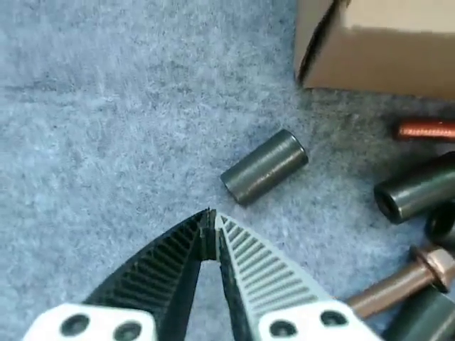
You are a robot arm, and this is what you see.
Query: For my lab report, what is the width of the single sleeve?
Result: 1.6 centimeters
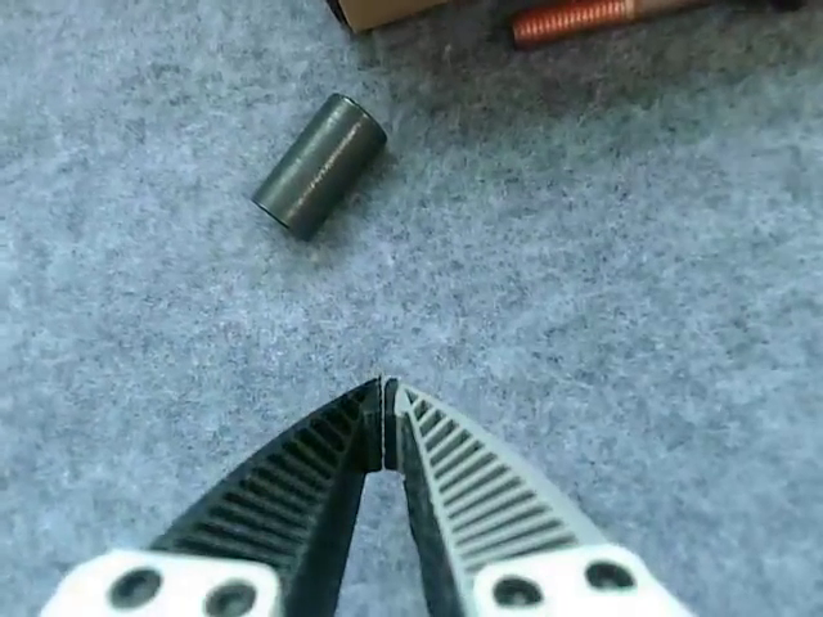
Query: For my lab report, what is the width of the loose dark sleeve?
Result: 1.7 centimeters
